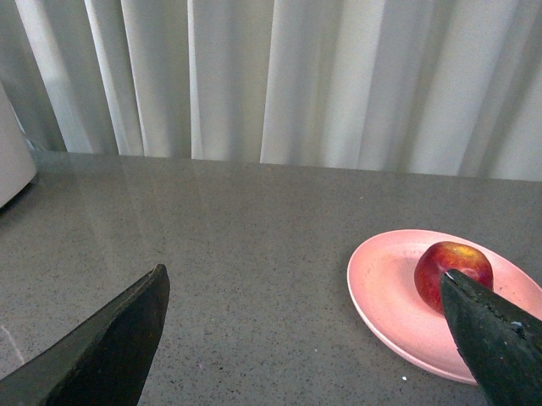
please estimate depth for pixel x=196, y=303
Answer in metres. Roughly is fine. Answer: Maybe 0.40 metres.
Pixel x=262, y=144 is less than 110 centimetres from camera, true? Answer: yes
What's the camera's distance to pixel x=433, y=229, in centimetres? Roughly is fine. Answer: 53 centimetres from the camera.
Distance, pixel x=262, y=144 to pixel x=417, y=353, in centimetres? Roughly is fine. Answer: About 49 centimetres, straight-line.
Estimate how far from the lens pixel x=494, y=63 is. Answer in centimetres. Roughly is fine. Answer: Maybe 57 centimetres.
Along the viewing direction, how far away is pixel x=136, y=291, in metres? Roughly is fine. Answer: It's 0.09 metres away.
